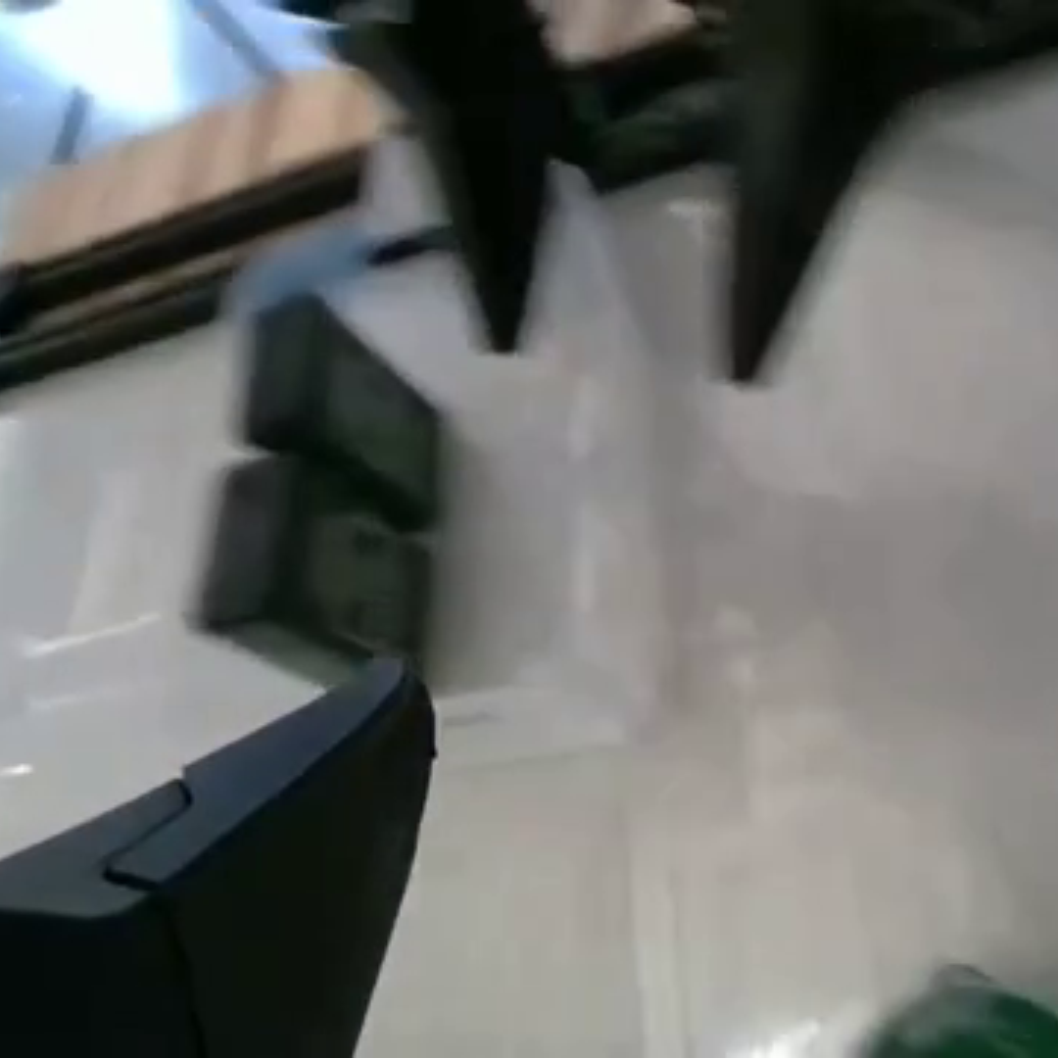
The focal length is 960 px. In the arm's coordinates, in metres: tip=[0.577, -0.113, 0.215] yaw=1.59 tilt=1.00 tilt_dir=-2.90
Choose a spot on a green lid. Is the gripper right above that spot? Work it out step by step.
Green lid: pixel (980, 1012)
Going straight down, the gripper lands at: (928, 985)
Gap right in the image: about 0.013 m
Gap up in the image: about -0.011 m
Image right, in the arm's axes = (cos(yaw), sin(yaw)) = (cos(1.59), sin(1.59)) = (-0.019, 1.000)
Image up, in the arm's axes = (-sin(yaw), cos(yaw)) = (-1.000, -0.019)
Move = gap right * image right + gap up * image up = 0.013 * (-0.019, 1.000) + (-0.011) * (-1.000, -0.019) = (0.011, 0.013) m
Goal = tip + move = (0.577, -0.113) + (0.011, 0.013) = (0.588, -0.100) m
Length of the move = sqrt(0.011^2 + 0.013^2) = 0.017 m
Lined up (within 0.02 m)? 0.017 < 0.02, so yes
